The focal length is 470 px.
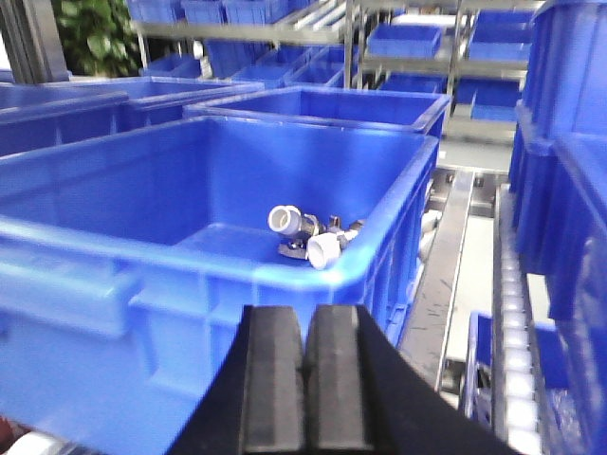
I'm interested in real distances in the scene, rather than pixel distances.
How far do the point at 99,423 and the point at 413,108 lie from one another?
2.850 feet

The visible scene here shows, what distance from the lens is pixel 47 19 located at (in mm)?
1061

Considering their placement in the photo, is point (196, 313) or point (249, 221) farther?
point (249, 221)

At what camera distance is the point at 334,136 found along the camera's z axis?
1.973 feet

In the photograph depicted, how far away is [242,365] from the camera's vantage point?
9.2cm

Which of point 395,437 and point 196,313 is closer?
point 395,437

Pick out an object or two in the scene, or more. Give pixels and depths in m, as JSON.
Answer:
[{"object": "blue box", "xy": [113, 276], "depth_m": 0.238}, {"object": "valve", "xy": [308, 240], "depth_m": 0.589}]

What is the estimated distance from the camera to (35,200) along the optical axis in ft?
1.339

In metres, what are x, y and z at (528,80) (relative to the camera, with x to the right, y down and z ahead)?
(0.375, -0.218, 0.782)

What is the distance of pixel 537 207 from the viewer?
1.883 feet

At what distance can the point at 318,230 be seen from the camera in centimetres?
60.3

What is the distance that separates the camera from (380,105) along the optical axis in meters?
1.024

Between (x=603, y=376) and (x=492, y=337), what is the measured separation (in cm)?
17.0

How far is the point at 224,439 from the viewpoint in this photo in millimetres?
71

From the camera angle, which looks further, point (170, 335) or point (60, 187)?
point (60, 187)

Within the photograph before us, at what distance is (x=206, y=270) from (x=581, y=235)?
337mm

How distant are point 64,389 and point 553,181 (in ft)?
1.713

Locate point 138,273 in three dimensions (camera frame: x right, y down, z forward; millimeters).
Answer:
(-82, 31, 238)
